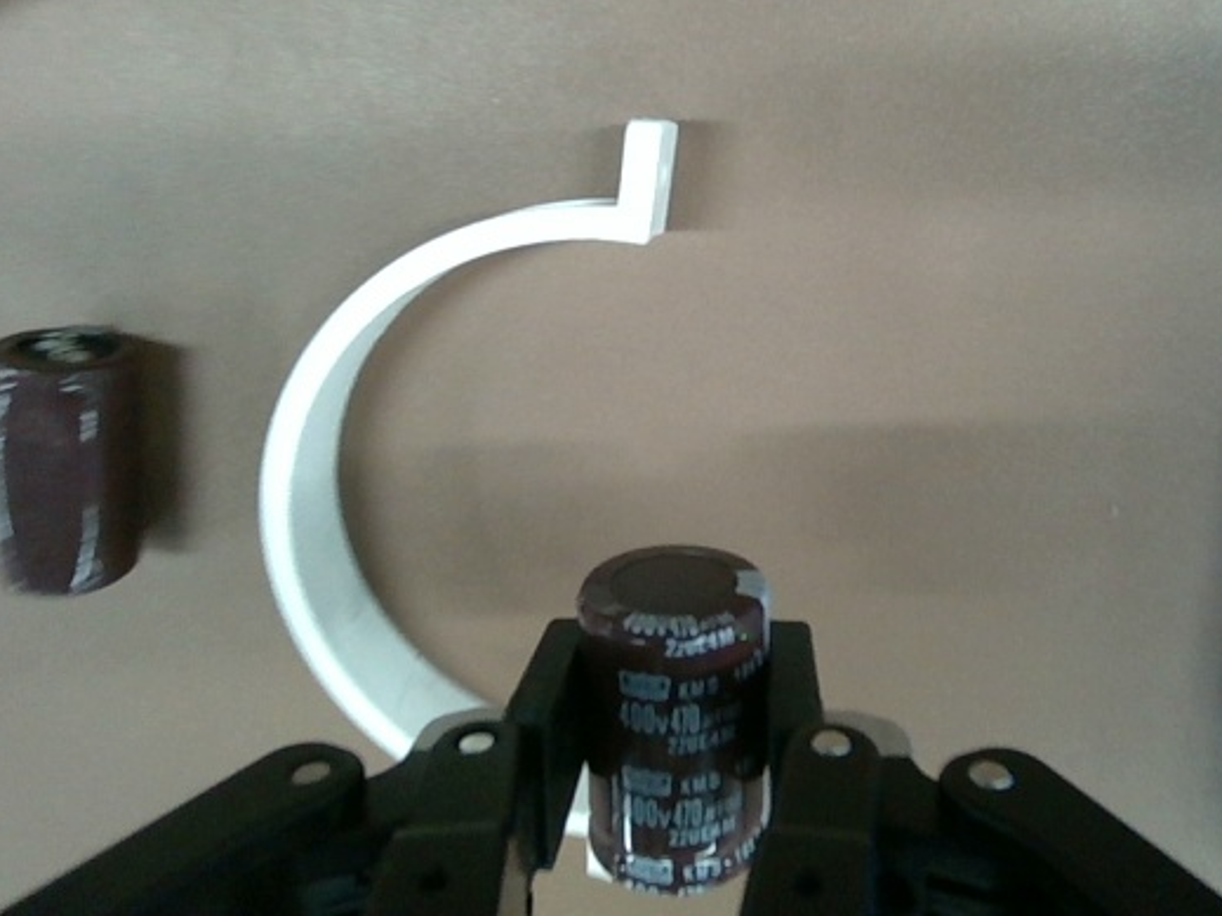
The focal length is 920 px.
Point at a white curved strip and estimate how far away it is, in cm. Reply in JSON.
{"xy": [373, 669], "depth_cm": 23.7}
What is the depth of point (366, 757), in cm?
26.7
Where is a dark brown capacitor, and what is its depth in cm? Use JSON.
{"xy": [62, 387], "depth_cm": 21.2}
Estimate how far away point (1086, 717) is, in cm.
25.1
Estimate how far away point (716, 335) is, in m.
0.22
